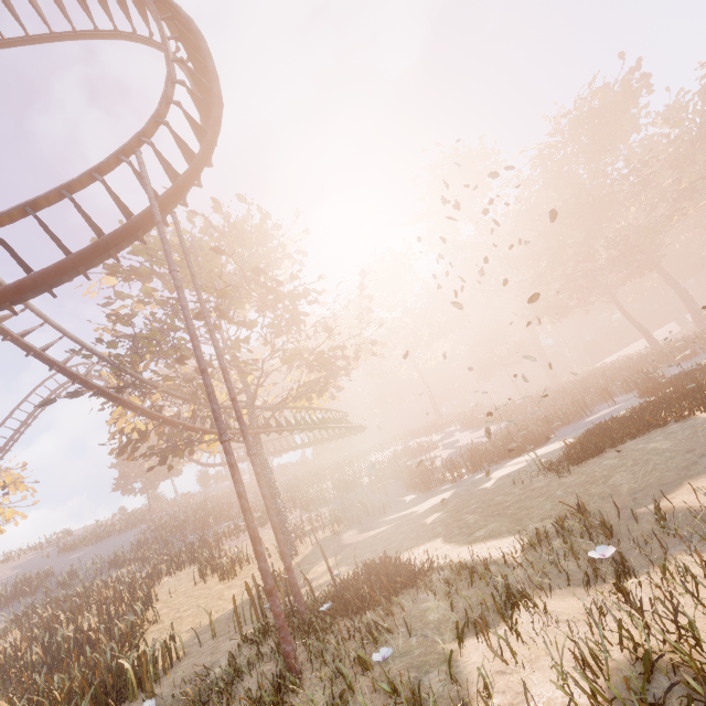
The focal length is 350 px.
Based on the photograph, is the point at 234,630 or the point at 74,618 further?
the point at 74,618

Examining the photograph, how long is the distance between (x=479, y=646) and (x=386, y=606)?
6.16 ft

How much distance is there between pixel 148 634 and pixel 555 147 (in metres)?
62.3

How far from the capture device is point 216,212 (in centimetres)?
1936

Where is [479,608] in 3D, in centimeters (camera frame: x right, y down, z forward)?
(185, 374, 518)

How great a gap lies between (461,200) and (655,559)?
59867mm

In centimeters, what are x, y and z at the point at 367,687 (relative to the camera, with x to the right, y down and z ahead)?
(18, 406, 428)

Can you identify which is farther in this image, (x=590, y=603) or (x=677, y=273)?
(x=677, y=273)

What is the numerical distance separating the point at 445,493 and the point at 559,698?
1529 centimetres

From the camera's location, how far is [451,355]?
77.1 meters

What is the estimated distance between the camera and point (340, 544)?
642 inches

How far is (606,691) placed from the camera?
3125mm

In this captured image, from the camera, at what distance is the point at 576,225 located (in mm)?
41875

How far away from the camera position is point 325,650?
5254mm

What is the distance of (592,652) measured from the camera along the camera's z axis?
3367 mm

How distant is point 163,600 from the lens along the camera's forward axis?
17703mm

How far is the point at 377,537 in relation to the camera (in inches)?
565

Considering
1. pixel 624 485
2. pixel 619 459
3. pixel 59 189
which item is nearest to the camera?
pixel 624 485

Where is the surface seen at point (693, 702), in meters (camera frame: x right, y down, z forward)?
(2.42, 2.49, 2.51)

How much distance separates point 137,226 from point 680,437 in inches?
573

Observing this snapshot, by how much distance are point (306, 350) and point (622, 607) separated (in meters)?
17.2

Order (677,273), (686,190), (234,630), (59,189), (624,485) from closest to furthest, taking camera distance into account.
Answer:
(624,485) → (59,189) → (234,630) → (686,190) → (677,273)

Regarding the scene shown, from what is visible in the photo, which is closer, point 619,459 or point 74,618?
point 619,459
